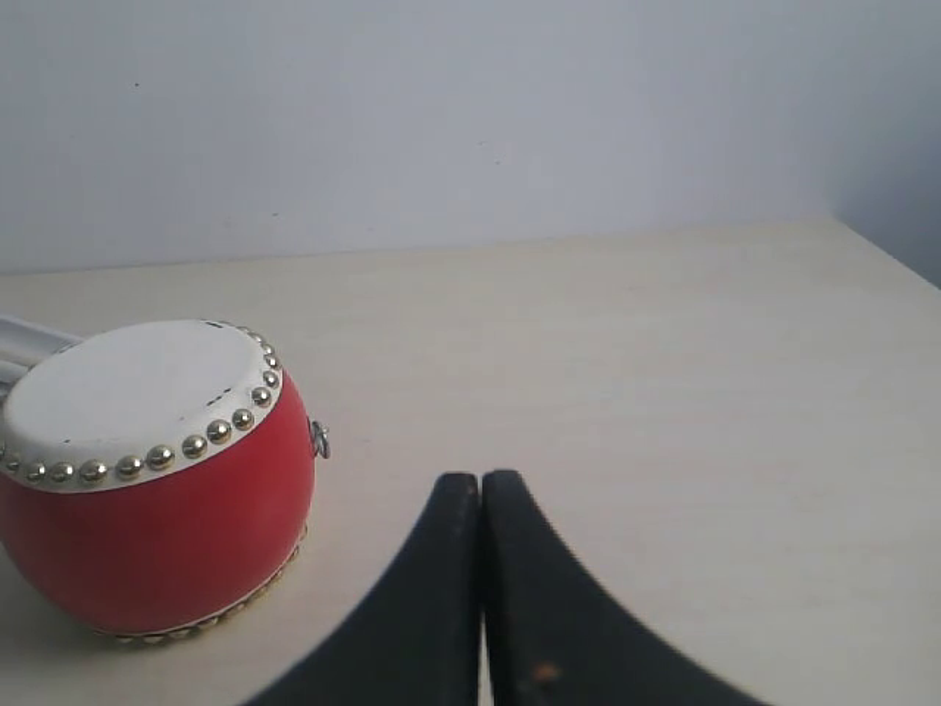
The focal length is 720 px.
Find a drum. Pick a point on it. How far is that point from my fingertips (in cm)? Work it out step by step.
Where the fingertips would meet: pixel (477, 526), depth ~ 12.0 cm
Drum: pixel (162, 441), depth ~ 28.8 cm
Ahead = object depth - fingertip depth = 28.8 - 12.0 = 16.8 cm
Right of the fingertips ~ -12.2 cm
Down from the fingertips ~ 1.3 cm
Distance = sqrt(ahead**2 + right**2 + down**2) = sqrt(16.8**2 + (-12.2)**2 + 1.3**2) = 20.8 cm
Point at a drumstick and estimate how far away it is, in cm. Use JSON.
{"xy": [27, 344], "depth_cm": 54.9}
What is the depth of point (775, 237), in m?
0.699
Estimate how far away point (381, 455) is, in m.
0.437
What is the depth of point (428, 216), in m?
0.696
